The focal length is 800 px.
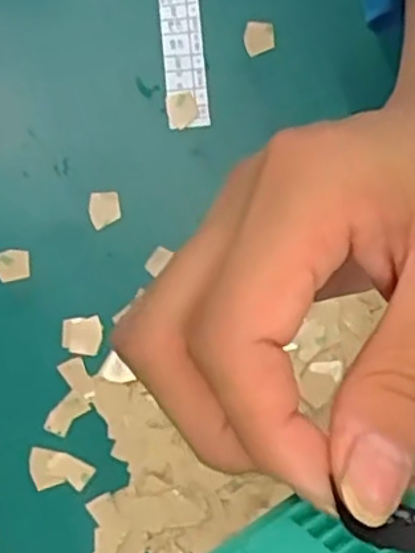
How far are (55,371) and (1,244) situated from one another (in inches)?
2.56

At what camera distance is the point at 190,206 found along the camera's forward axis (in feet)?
1.229

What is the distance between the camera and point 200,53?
386 mm

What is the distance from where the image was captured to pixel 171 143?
0.379 meters

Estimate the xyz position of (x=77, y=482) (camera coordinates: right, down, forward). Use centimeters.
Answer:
(-5.6, 8.8, 34.8)

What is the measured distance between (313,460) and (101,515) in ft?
0.673

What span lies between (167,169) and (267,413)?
234mm

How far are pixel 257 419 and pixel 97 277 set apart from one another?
21.8 cm

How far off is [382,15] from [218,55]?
0.111 m

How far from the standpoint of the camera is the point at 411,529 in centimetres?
16.1

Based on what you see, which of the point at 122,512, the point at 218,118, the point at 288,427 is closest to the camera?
the point at 288,427

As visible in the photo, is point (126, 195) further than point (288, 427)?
Yes

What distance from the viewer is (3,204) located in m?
0.374

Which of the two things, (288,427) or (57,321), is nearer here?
(288,427)

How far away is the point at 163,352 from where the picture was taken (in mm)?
173

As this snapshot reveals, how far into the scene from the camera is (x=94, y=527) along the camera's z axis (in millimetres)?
344

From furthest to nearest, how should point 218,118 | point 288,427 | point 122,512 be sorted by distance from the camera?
point 218,118, point 122,512, point 288,427

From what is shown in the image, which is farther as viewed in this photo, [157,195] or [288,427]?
[157,195]

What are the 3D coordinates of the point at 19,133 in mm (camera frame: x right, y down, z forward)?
(-89, -68, 378)

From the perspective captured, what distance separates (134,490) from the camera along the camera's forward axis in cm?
34.7

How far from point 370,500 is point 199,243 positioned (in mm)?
66

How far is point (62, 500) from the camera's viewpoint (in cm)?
34.7

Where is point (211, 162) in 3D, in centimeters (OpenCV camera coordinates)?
(0.2, -5.4, 37.9)
